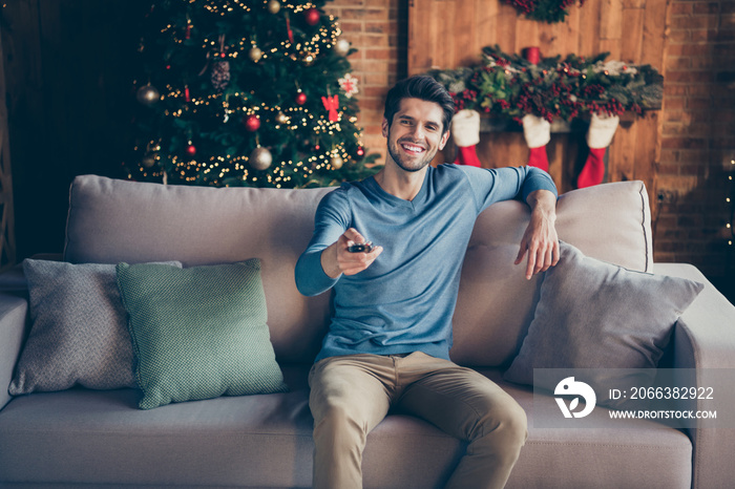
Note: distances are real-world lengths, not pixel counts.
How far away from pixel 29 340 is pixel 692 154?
403cm

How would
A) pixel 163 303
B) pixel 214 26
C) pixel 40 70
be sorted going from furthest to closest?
pixel 40 70 → pixel 214 26 → pixel 163 303

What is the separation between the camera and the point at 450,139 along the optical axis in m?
3.89

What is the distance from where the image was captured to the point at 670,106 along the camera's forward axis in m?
3.92

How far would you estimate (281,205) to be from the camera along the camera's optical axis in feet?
6.01

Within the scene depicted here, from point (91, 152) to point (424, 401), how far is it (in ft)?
11.5

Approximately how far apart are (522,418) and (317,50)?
95.0 inches

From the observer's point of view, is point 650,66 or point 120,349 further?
point 650,66

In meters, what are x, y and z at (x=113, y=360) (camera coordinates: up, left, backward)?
(-0.31, 0.69, -1.57)

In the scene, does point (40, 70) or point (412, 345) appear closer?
point (412, 345)

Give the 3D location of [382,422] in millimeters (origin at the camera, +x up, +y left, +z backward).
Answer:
(-434, -37, -1417)

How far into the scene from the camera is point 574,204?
1.76 meters

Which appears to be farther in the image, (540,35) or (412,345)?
(540,35)

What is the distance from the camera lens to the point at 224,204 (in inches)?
72.5

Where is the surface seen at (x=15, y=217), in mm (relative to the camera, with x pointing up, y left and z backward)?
(161, 2118, -3496)

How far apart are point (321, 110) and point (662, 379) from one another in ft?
7.42

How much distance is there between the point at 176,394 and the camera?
1.49 m

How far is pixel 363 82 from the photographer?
4043mm

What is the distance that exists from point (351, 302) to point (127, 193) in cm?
82

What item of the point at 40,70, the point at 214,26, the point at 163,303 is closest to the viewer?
the point at 163,303

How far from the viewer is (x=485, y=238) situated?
1775mm

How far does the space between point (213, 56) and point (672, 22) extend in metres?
2.98

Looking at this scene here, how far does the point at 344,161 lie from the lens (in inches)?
132
